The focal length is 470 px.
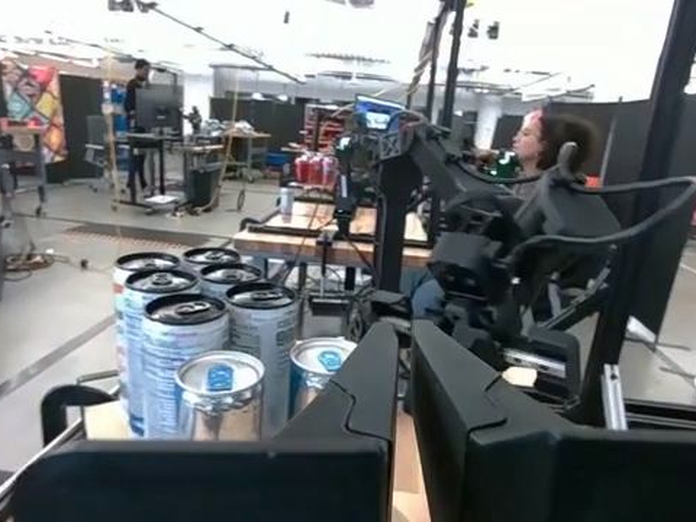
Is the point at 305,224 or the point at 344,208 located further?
the point at 305,224

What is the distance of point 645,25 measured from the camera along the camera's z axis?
4425 millimetres

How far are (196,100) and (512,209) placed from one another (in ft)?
18.693

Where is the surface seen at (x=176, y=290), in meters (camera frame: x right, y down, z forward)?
(-0.126, 0.022, 0.346)

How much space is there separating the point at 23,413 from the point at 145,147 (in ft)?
13.551

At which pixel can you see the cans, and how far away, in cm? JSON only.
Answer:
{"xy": [202, 348], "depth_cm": 30.2}

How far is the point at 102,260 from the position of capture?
4.198 meters

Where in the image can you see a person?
[548,145]

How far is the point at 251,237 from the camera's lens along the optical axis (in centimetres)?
190.0

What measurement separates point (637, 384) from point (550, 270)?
2897mm

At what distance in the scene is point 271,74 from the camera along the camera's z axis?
17.395ft

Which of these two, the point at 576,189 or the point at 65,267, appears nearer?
the point at 576,189

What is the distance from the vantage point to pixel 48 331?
290.3 centimetres

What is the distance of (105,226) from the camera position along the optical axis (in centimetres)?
508.9

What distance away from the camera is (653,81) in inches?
25.00

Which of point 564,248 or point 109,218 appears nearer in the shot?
point 564,248

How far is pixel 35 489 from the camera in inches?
1.43

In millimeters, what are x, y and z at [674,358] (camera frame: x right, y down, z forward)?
(2196, 657, 3088)

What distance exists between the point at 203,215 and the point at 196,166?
57.3 cm
